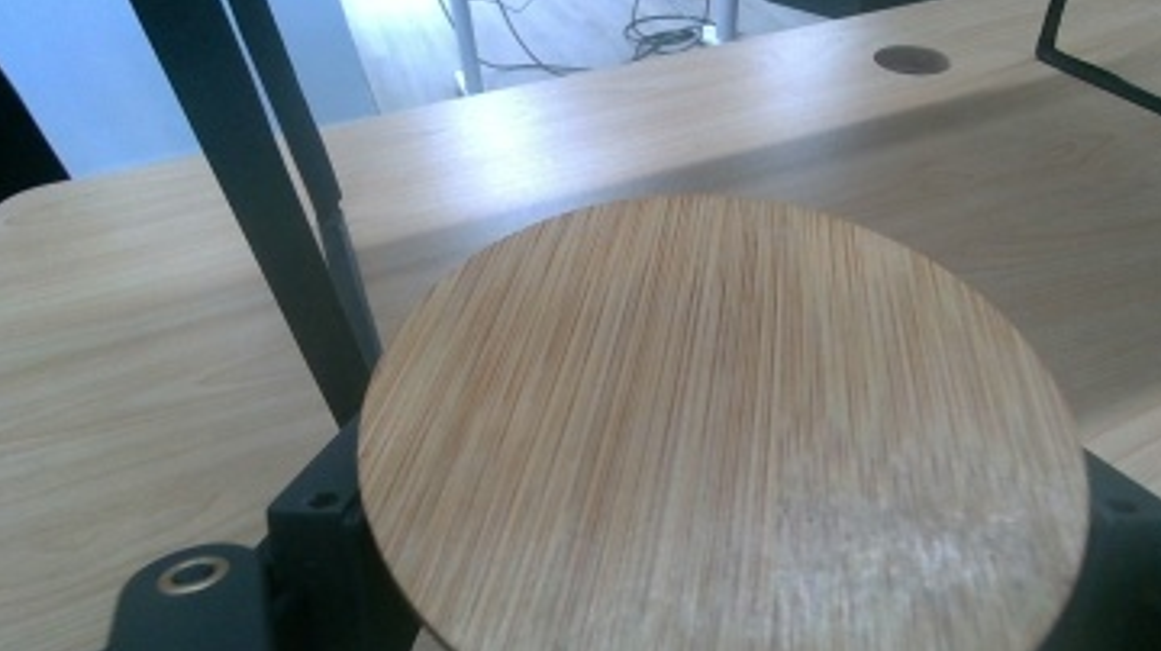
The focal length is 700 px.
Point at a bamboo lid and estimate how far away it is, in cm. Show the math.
Pixel: (724, 475)
Edges: (362, 480), (1085, 480)
Size in pixels = 1085 − 362 = 723 px
Actual size ≈ 5.9 cm
Depth = focal length × actual size ÷ size in pixels = 700 × 5.9 ÷ 723 = 5.7 cm
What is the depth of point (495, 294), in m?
0.072
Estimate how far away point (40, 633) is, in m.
0.202
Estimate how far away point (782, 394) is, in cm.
6.3
